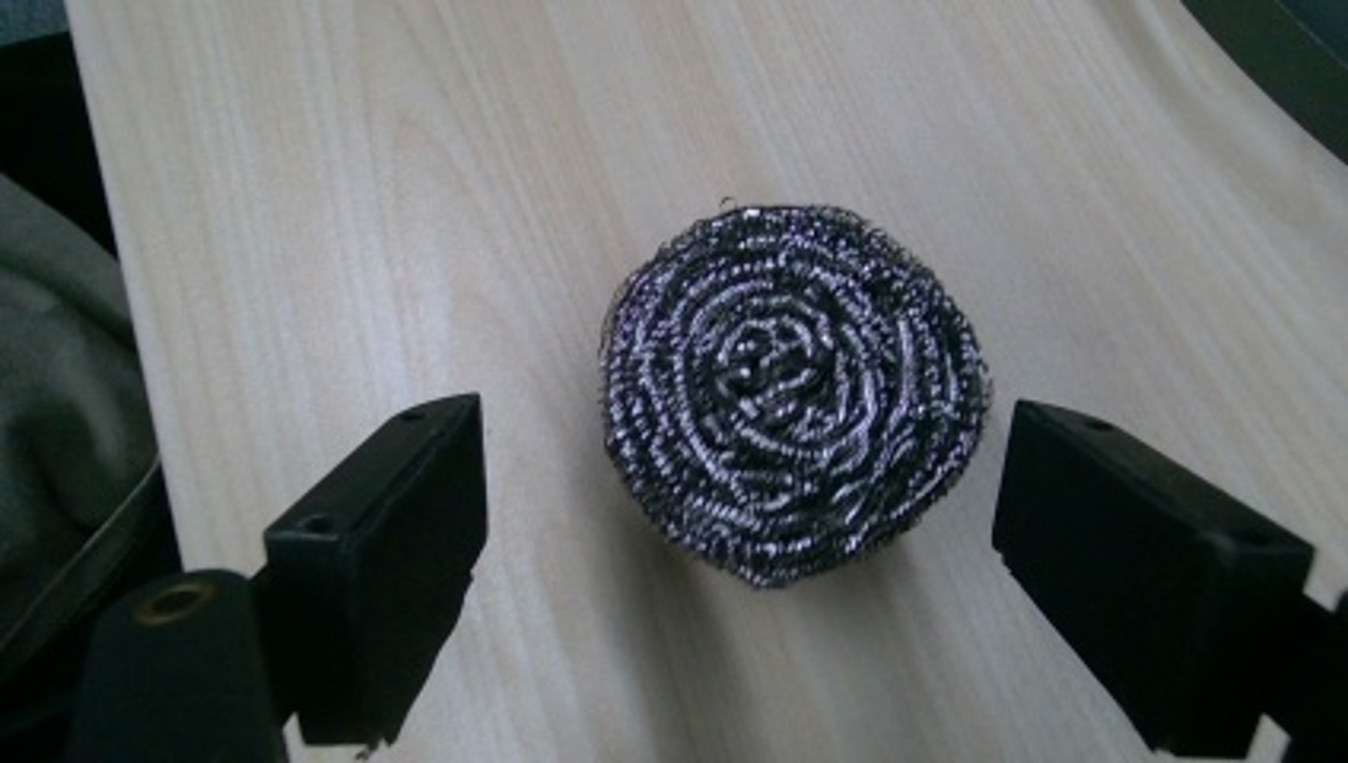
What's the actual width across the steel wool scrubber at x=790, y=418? I'd put it at 5.7 centimeters.
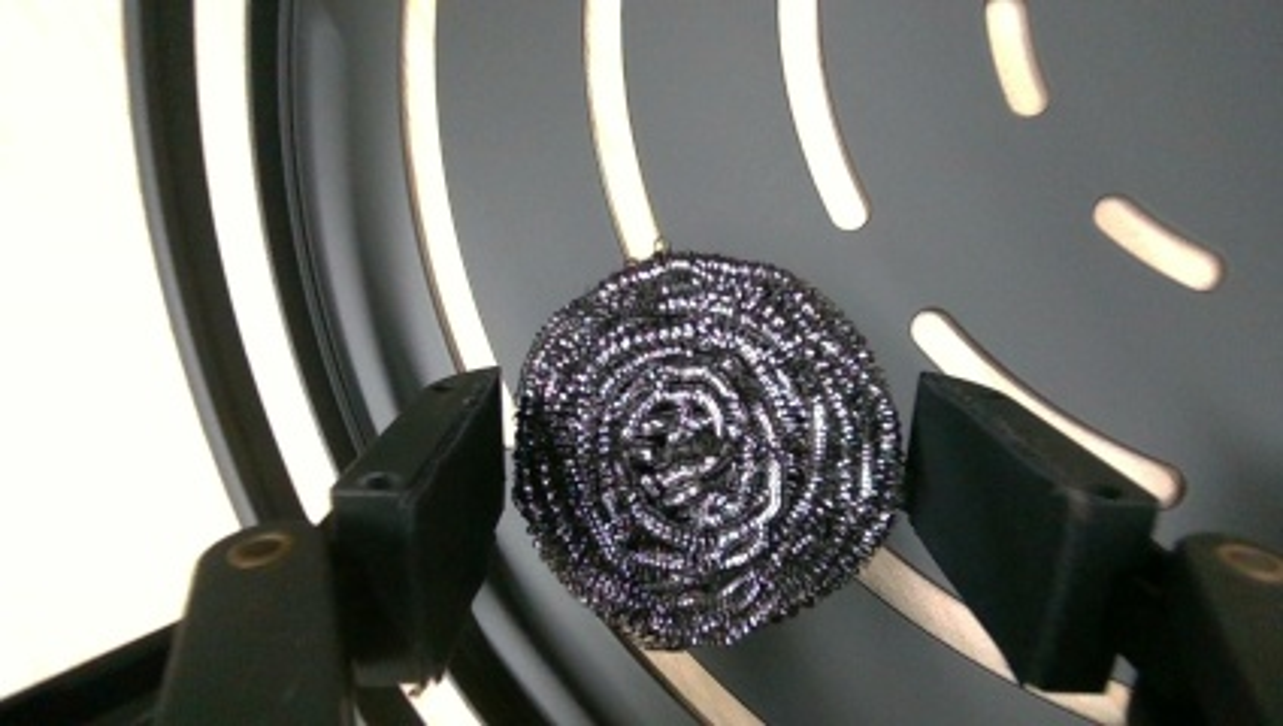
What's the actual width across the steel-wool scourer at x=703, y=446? I'd put it at 4.6 centimeters.
